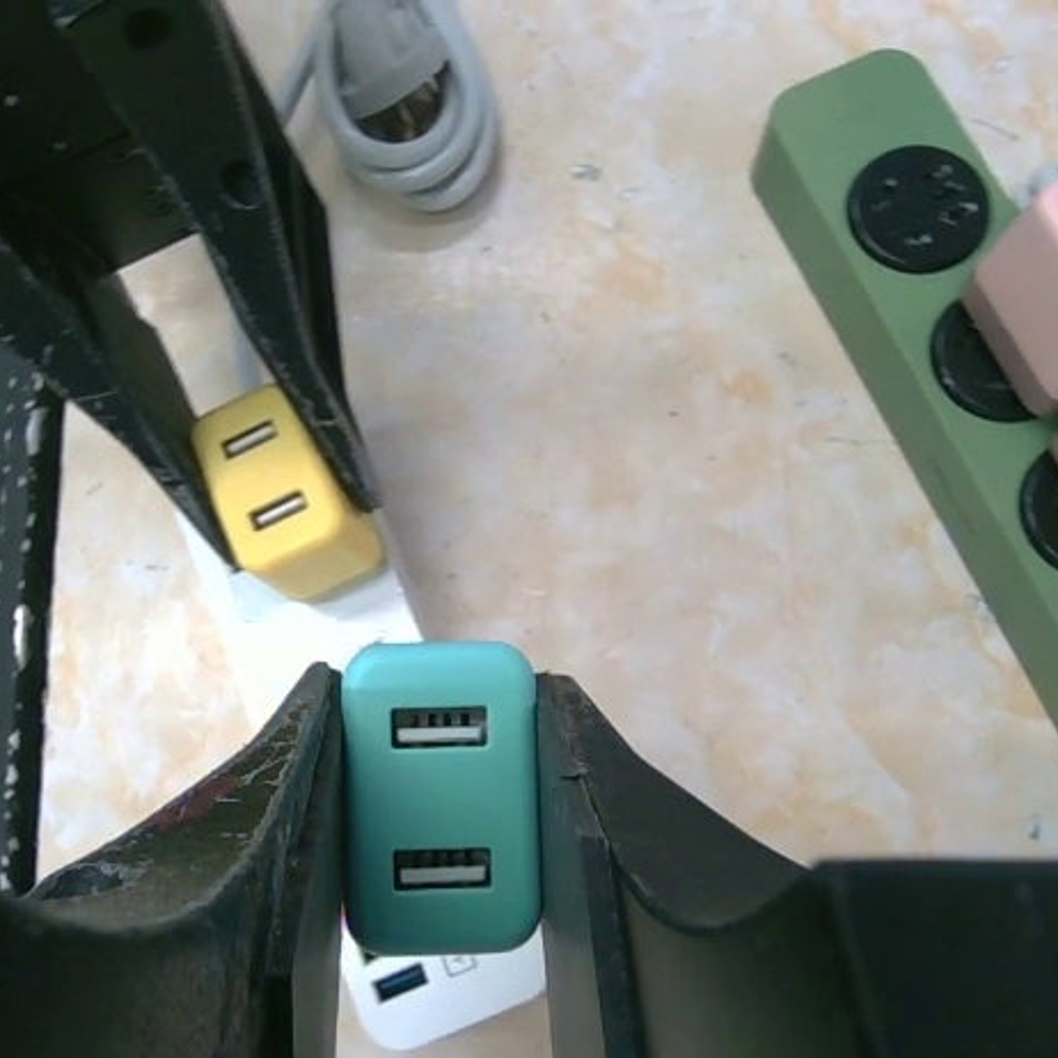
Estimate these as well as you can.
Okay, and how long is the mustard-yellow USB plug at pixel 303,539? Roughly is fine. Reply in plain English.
2 in, roughly.
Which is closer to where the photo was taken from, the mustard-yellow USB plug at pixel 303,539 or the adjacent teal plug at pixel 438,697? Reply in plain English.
The adjacent teal plug is in front.
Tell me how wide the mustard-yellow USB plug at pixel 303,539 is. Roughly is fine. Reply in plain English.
About 1 in across.
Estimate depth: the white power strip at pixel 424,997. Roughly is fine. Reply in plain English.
Estimated at 9 in.
